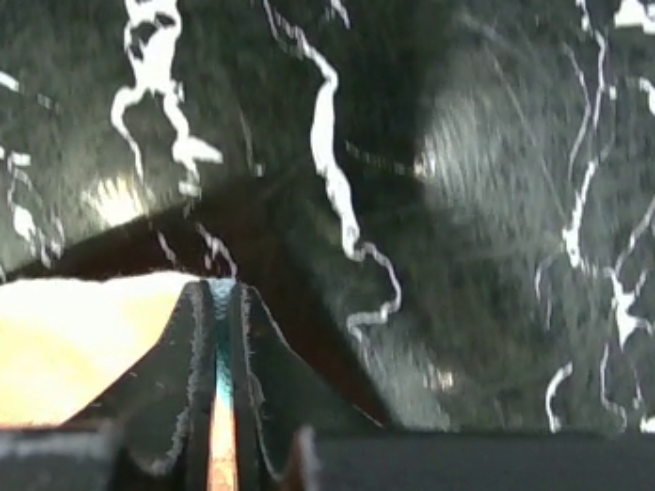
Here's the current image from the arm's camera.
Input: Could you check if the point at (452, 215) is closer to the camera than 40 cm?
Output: Yes
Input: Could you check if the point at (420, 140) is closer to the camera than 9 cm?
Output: No
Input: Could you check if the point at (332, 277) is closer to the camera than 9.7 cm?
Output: No
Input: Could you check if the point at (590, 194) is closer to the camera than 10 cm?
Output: No
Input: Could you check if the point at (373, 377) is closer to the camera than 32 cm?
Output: Yes
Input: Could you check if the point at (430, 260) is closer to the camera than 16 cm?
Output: No
